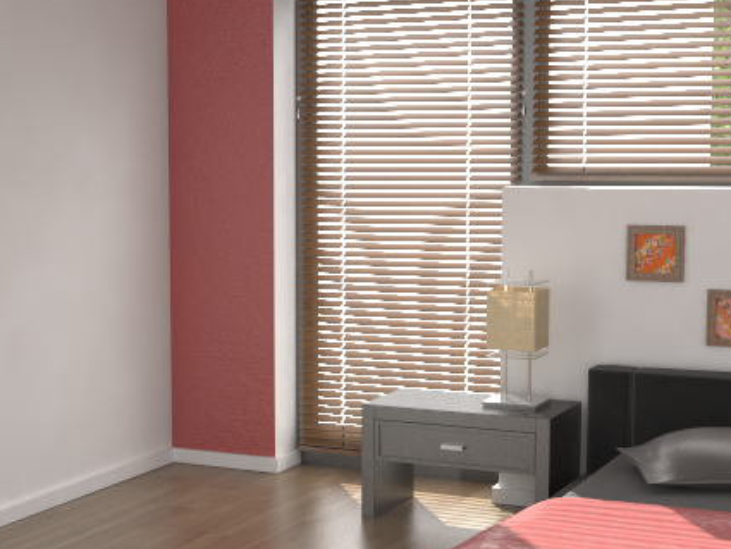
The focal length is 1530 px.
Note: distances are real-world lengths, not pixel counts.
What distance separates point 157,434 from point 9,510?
1094 mm

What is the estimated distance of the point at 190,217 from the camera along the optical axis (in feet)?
21.1

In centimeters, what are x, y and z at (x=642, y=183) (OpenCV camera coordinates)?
(103, -34, 589)

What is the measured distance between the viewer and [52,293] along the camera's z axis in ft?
18.7

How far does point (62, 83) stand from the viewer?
5.70m

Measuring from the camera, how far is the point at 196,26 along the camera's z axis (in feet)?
20.8

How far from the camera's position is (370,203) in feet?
20.7

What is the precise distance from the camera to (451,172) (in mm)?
6215

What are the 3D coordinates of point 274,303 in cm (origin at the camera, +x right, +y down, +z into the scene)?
(-38, 12, 631)

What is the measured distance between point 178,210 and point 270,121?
0.58 m

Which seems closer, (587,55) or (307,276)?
(587,55)

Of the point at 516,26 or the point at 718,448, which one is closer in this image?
the point at 718,448

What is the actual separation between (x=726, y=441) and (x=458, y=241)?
5.34 feet

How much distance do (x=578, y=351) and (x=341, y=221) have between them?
1.19m

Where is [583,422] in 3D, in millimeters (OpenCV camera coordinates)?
(799, 547, 5735)

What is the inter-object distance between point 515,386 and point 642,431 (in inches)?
22.1

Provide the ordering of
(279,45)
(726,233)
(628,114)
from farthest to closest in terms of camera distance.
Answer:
(279,45)
(628,114)
(726,233)

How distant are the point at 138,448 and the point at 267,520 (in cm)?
96

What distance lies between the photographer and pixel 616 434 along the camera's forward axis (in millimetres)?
5499

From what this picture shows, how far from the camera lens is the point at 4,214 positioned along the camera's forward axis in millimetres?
5393

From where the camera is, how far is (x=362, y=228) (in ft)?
20.8

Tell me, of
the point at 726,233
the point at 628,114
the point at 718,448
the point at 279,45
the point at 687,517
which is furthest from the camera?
the point at 279,45

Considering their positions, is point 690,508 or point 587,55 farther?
point 587,55
